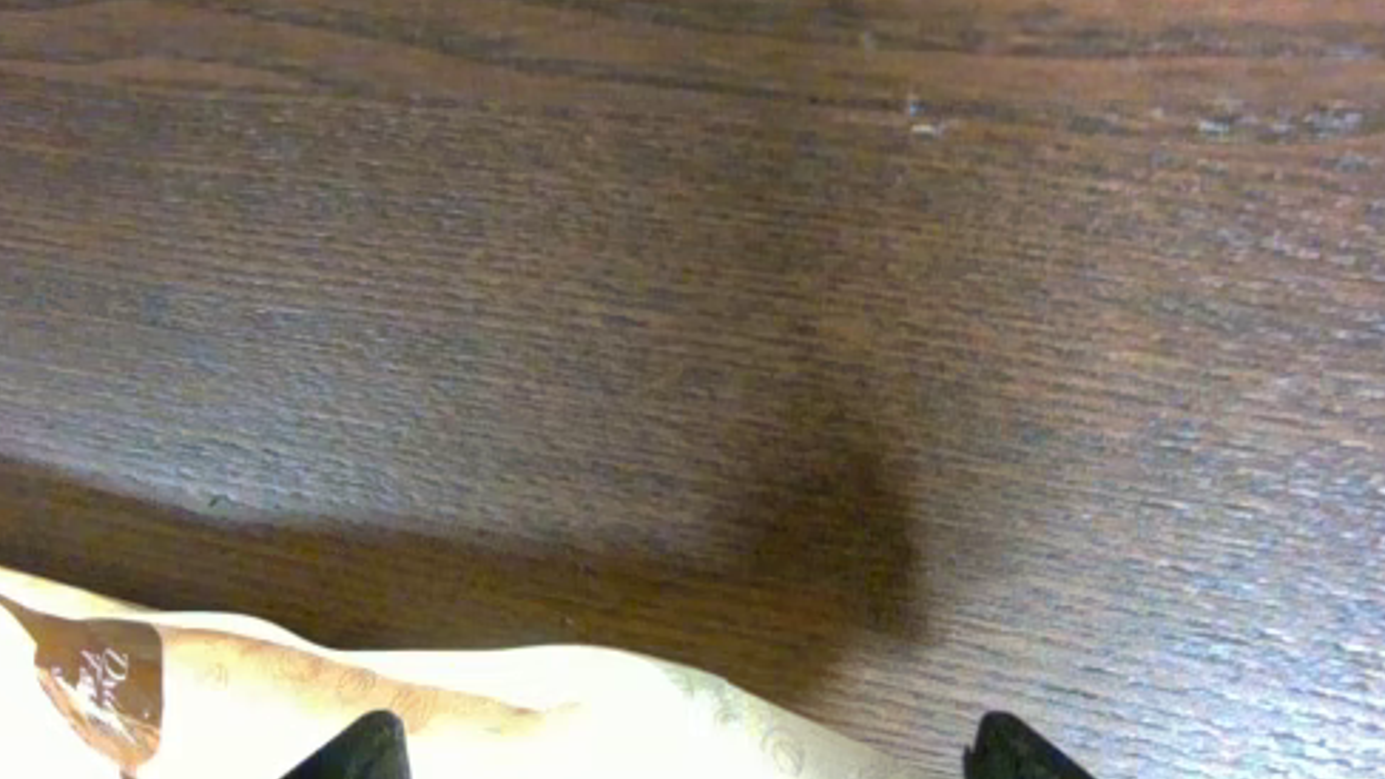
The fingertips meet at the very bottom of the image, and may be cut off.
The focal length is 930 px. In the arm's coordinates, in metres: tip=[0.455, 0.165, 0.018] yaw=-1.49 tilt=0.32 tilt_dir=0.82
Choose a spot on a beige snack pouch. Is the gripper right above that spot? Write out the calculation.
Beige snack pouch: at (29, 726)
Spot straight below the gripper: (697, 707)
Offset right in the picture ≈ -0.104 m
Offset up in the picture ≈ -0.019 m
Picture right, in the arm's axes = (cos(yaw), sin(yaw)) = (cos(-1.49), sin(-1.49)) = (0.081, -0.997)
Picture up, in the arm's axes = (-sin(yaw), cos(yaw)) = (0.997, 0.081)
Move = offset right × picture right + offset up × picture up = -0.104 × (0.081, -0.997) + (-0.019) × (0.997, 0.081) = (-0.027, 0.102) m
Target = tip + move = (0.455, 0.165) + (-0.027, 0.102) = (0.428, 0.267) m
Length of the move = √((-0.027)² + 0.102²) = 0.106 m
Lined up (within 0.02 m)? 0.106 ≥ 0.02, so no
